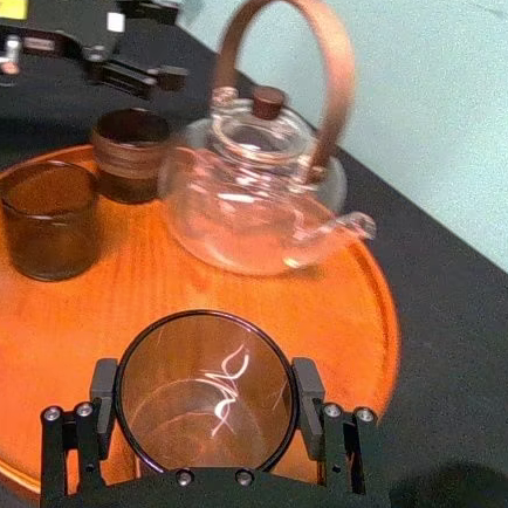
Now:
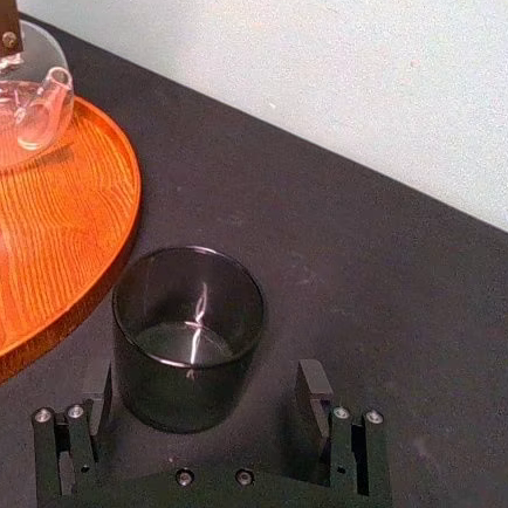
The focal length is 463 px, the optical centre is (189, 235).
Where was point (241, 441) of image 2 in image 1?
out of view
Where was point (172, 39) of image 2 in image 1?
[431, 166]
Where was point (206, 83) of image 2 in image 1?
[457, 219]
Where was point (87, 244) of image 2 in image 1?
[332, 385]
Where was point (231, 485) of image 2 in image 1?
on the gripper
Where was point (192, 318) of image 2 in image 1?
out of view
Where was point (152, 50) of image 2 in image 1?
[402, 169]
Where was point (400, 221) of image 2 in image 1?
out of view
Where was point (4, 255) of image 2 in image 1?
hidden
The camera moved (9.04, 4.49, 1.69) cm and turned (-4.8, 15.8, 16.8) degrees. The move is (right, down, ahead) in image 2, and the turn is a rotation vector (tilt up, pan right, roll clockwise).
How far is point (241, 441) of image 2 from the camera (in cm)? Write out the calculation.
In image 1: out of view, so can't triangulate
Depth: about 20.6 cm
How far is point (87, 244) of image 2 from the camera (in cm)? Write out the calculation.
In image 1: (332, 385)
Lens distortion: small
Corrected for the turn = (332, 385) rotated by (4.8, -15.8, -16.8) degrees = (229, 311)
Parallax in x = 229 - 87 = 142 px
Pixels from centre = 229 - 189 = 40 px
Depth = (focal length * move right - pixels from centre * move ahead) / parallax = (463 * 9.04 - 40 * 1.69) / 142 = (4185.52 - 67.6) / 142 = 4117.92 / 142 = 29.0 cm
